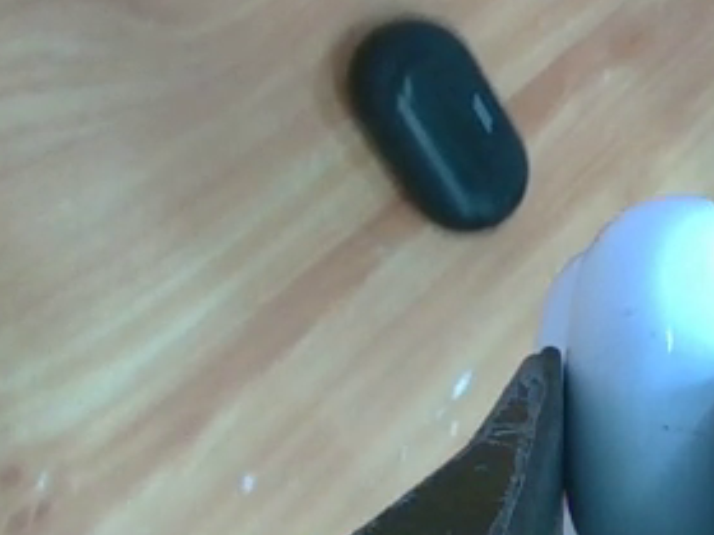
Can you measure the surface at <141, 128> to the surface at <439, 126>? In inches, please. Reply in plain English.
Measured point to point, the surface at <141, 128> and the surface at <439, 126> are 3.0 in apart.
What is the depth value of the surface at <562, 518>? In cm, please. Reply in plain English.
The z-distance from the camera to the surface at <562, 518> is 12.9 cm.
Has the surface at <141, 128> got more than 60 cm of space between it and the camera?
No
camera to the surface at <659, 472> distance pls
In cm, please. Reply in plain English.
Relative to the camera, the surface at <659, 472> sits at a depth of 12.6 cm.
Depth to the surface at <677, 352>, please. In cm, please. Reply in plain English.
The range from the camera to the surface at <677, 352> is 12.8 cm.
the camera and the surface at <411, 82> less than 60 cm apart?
Yes
